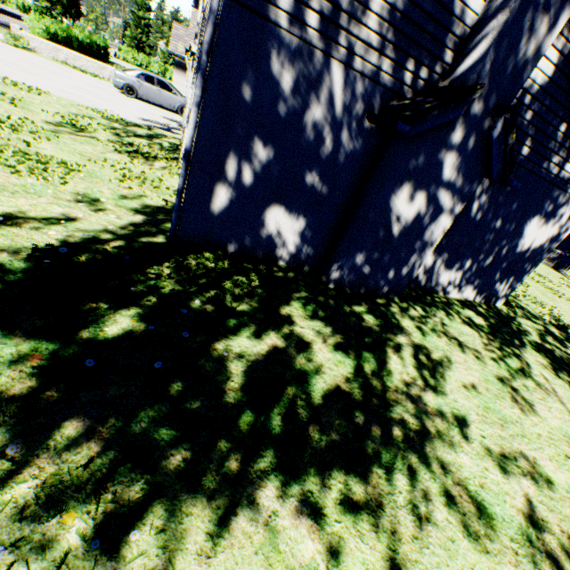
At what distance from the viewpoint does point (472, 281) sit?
327 inches

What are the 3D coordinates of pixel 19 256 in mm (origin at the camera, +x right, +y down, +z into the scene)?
(-3358, -366, 3600)

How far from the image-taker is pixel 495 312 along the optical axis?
879 centimetres

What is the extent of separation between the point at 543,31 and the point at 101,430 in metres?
7.47

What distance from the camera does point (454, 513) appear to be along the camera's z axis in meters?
2.89

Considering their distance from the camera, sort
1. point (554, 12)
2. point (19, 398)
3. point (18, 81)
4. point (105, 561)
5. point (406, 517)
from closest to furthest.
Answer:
point (105, 561) < point (19, 398) < point (406, 517) < point (554, 12) < point (18, 81)

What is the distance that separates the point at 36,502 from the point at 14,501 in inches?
4.7

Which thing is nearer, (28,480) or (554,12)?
(28,480)

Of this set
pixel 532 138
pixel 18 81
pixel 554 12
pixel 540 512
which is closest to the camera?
pixel 540 512

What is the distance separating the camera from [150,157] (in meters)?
8.82

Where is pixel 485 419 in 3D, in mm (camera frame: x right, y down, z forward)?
(3044, 2032, 4320)

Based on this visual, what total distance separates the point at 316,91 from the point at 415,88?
5.74 ft

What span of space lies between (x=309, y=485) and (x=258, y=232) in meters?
4.15

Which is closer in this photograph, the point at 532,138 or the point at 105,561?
the point at 105,561

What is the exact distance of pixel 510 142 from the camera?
16.1 feet

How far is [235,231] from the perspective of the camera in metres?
5.38

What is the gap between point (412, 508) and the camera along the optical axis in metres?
2.78

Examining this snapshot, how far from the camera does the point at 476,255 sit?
7.66 metres

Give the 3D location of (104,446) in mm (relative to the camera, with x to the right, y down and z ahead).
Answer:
(-1441, 1292, 2277)

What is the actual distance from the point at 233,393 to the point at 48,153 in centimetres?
713

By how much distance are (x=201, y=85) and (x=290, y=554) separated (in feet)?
17.4

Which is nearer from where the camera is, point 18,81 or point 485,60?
point 485,60

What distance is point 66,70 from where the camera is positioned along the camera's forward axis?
653 inches
